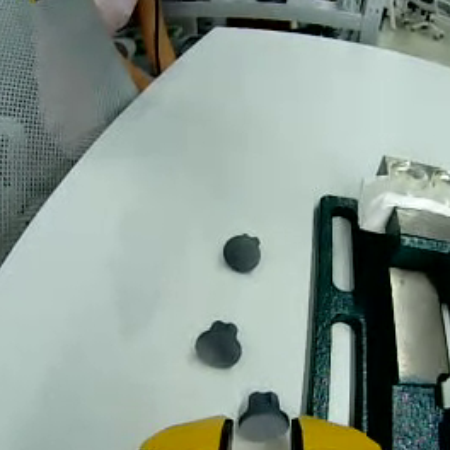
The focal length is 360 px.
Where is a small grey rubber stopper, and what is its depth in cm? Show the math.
Pixel: (217, 343)
Edge pixels: (218, 321), (218, 367)
Span in pixels = 367 − 321 = 46 px
Actual span ≈ 1.9 cm
Distance from the camera = focal length × actual span ÷ span in pixels = 360 × 1.9 ÷ 46 = 14.9 cm
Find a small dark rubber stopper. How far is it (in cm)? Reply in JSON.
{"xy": [241, 249], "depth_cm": 17.2}
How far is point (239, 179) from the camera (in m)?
0.226
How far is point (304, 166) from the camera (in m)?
0.242
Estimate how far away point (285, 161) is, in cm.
24.5
